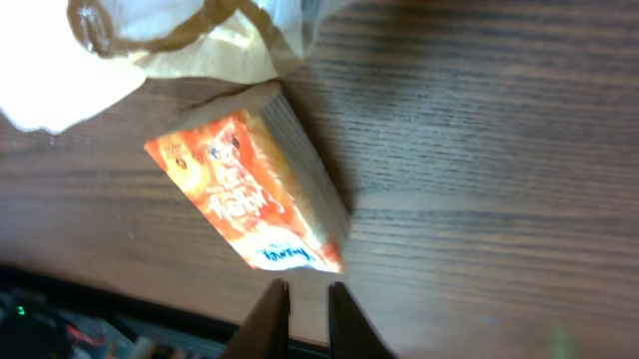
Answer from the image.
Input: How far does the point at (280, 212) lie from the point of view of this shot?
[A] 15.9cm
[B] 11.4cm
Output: [B]
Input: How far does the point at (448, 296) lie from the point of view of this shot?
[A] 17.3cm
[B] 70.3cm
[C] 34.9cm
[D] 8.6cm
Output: [A]
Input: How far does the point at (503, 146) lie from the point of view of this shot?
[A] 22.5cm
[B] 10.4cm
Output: [B]
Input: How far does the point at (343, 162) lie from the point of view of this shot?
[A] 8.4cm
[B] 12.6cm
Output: [B]
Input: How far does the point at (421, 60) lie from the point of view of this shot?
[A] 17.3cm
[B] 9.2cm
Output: [B]
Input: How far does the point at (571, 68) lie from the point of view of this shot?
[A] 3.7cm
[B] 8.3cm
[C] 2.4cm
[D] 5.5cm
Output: [B]
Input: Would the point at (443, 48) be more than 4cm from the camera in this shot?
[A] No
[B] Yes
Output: [B]
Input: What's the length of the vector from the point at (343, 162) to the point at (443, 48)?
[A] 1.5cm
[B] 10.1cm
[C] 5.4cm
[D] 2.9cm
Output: [C]
